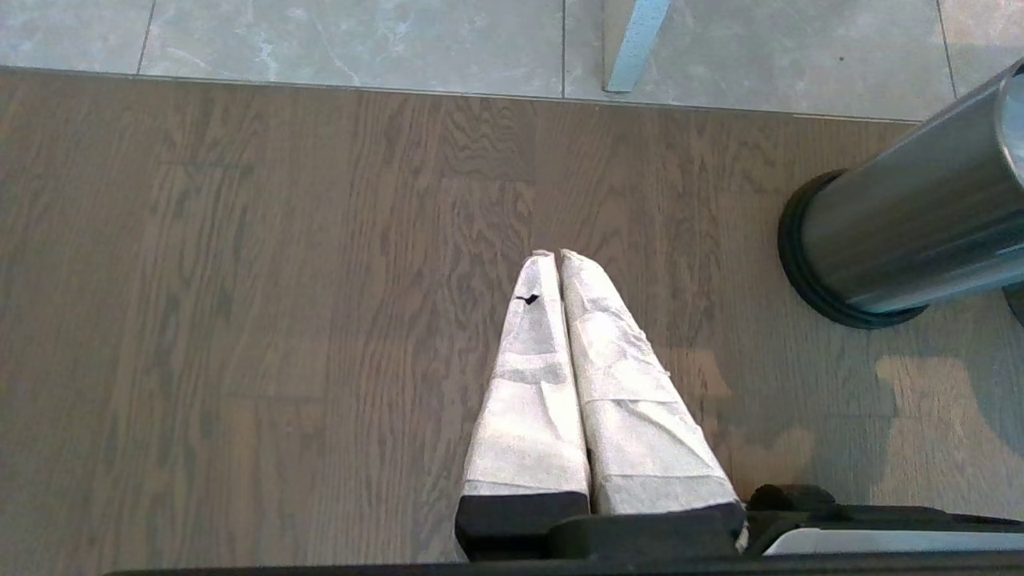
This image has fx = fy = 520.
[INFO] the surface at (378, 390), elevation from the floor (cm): 0.0
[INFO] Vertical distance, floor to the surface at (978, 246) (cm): 24.4
